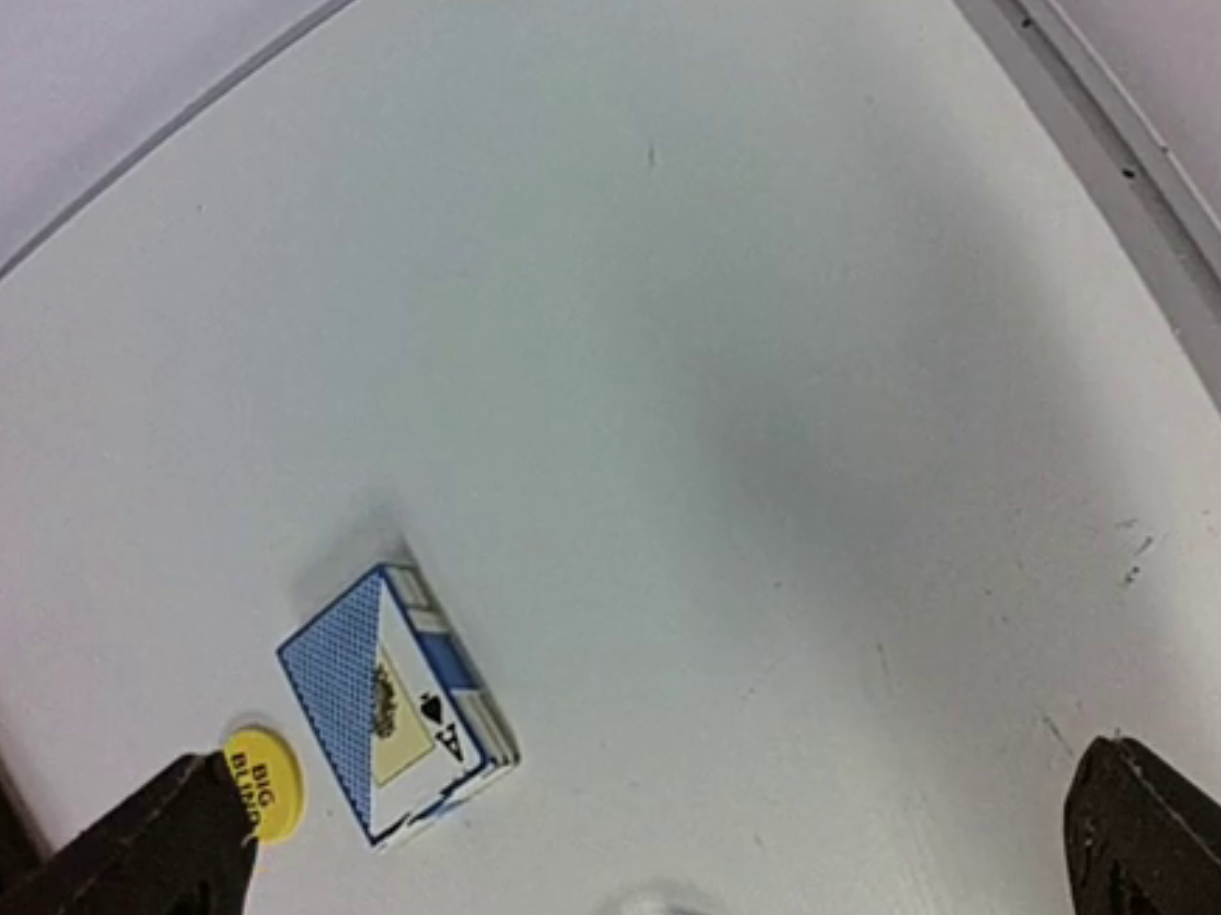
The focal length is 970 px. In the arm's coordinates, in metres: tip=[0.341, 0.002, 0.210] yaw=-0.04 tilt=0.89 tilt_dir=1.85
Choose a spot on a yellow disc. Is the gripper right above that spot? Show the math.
Yellow disc: at (265, 764)
Spot straight below the gripper: (902, 719)
Gap right in the image: about -0.258 m
Gap up in the image: about -0.027 m
Image right, in the arm's axes = (cos(yaw), sin(yaw)) = (cos(-0.04), sin(-0.04)) = (0.999, -0.040)
Image up, in the arm's axes = (-sin(yaw), cos(yaw)) = (0.040, 0.999)
Move = gap right * image right + gap up * image up = -0.258 * (0.999, -0.040) + (-0.027) * (0.040, 0.999) = (-0.259, -0.017) m
New position = tip + move = (0.341, 0.002) + (-0.259, -0.017) = (0.082, -0.015) m
Length of the move = sqrt((-0.259)^2 + (-0.017)^2) = 0.260 m
Lined up (within 0.02 m)? 0.260 >= 0.02, so no
